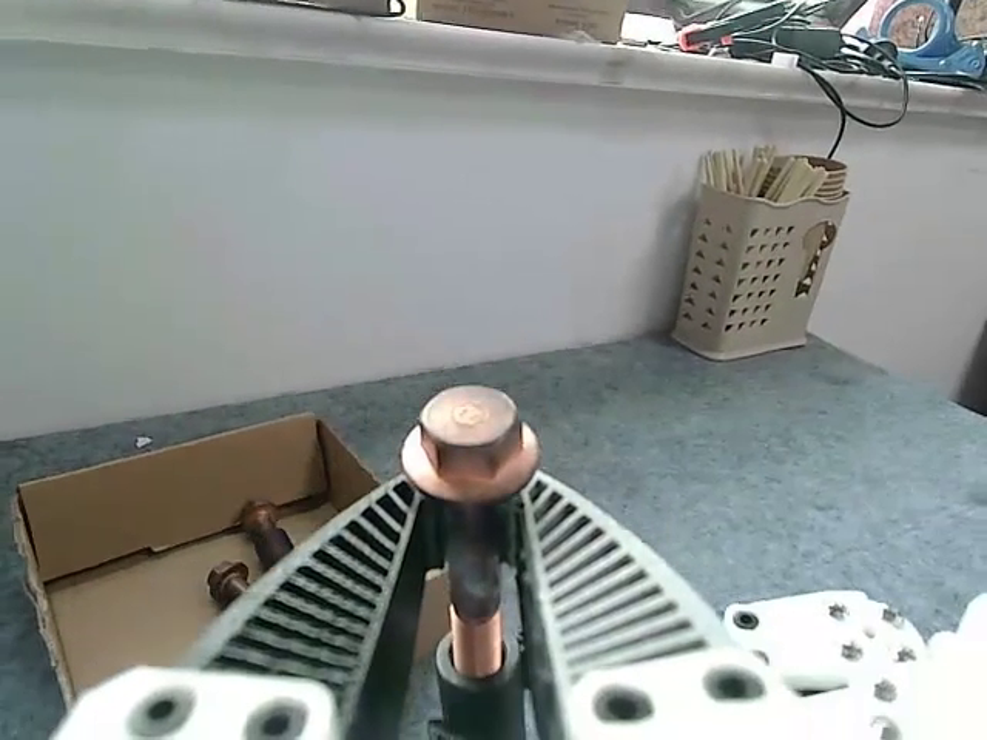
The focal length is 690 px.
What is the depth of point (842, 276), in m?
0.820
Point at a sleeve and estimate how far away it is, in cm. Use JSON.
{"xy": [471, 679], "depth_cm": 14.3}
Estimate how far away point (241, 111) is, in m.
0.441
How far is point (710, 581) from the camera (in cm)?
39.3
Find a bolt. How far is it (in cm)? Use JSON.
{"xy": [471, 441], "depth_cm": 10.6}
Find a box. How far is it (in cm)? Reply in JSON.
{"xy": [153, 477], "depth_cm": 35.8}
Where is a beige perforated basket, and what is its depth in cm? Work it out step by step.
Pixel: (757, 256)
Endpoints: (743, 357), (772, 202)
Size in the image = sqrt((772 - 743)**2 + (357 - 202)**2) = 158 px
Real size ~ 15.4 cm
Distance = focal length * real size / size in the image = 690 * 15.4 / 158 = 67.3 cm
